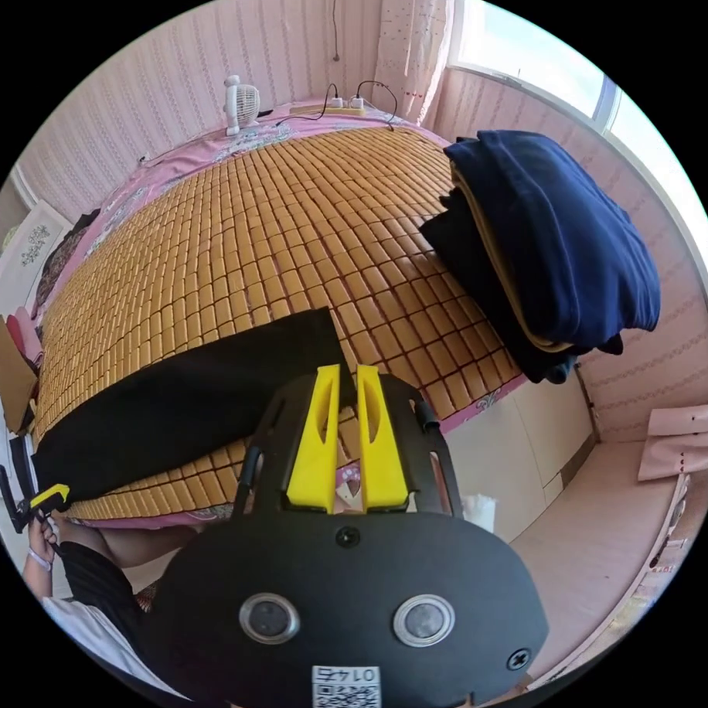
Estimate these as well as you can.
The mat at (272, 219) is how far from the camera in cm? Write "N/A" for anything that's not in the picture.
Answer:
about 30.1 centimetres
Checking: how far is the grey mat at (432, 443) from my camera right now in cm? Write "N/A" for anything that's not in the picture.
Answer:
N/A
